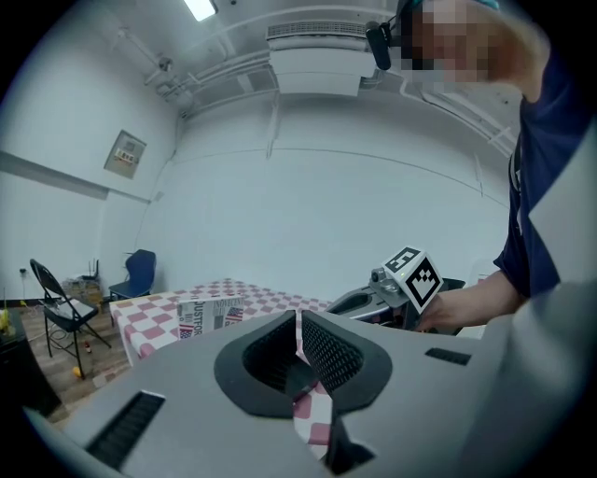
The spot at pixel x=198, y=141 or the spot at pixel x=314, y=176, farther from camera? the spot at pixel x=198, y=141
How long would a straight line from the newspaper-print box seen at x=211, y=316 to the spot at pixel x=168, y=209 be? ~199 cm
